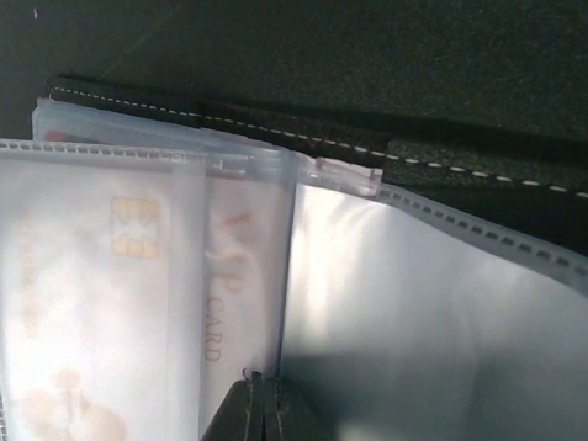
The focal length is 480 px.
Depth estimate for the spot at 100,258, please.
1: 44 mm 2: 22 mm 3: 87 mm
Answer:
3
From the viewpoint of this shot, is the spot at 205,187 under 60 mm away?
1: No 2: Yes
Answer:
1
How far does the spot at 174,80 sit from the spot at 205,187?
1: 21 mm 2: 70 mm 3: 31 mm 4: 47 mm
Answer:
3
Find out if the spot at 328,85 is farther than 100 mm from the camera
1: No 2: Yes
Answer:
1
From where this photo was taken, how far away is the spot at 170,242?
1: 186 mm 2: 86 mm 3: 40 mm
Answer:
2
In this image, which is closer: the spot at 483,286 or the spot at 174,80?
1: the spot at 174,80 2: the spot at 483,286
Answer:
2
